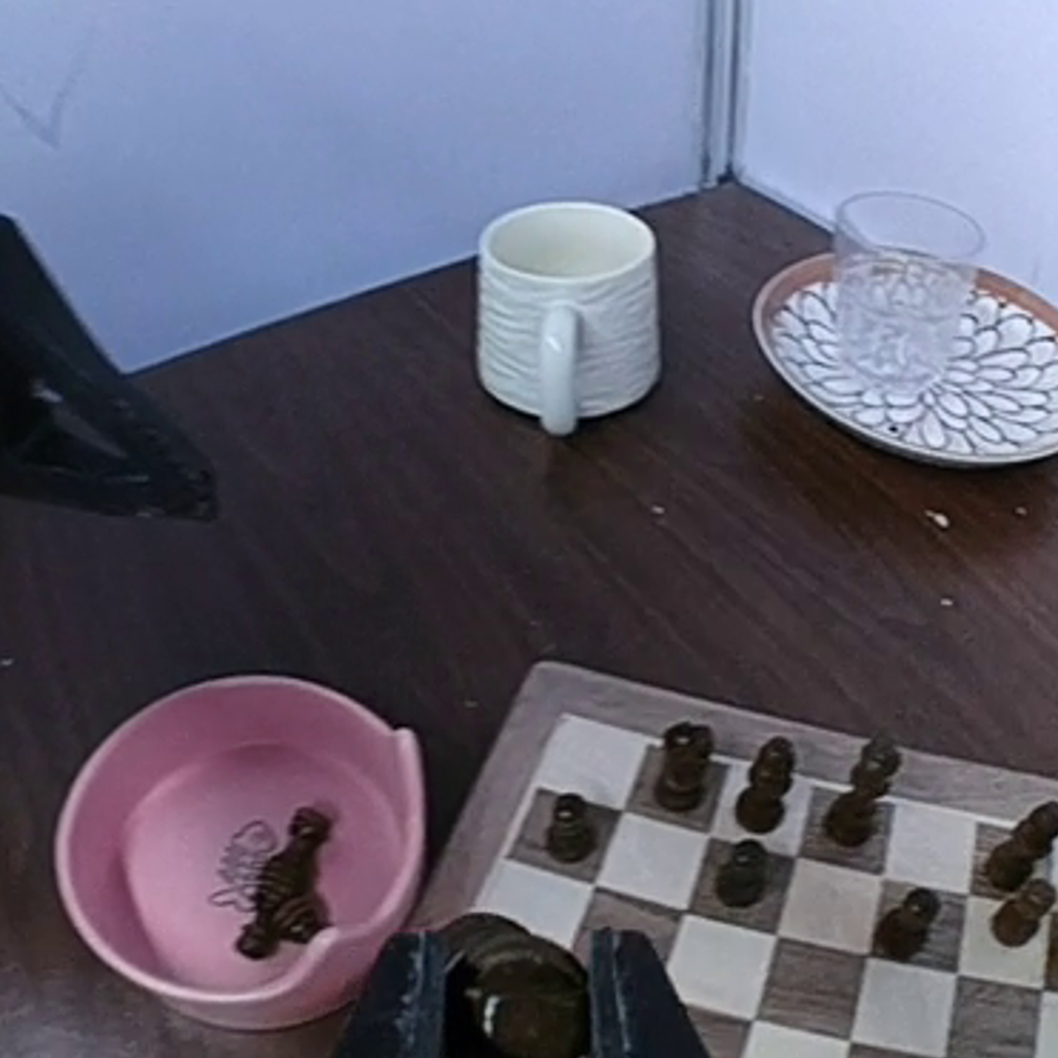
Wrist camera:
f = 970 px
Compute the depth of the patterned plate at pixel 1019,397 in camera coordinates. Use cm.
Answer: Looks like 49.7 cm.
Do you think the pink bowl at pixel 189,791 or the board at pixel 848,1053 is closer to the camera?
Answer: I'd say the board.
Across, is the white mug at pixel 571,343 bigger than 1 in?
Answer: Yes.
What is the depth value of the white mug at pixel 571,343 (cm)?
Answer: Close to 45.2 cm.
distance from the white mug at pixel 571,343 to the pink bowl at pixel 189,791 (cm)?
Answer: I get 26.1 cm.
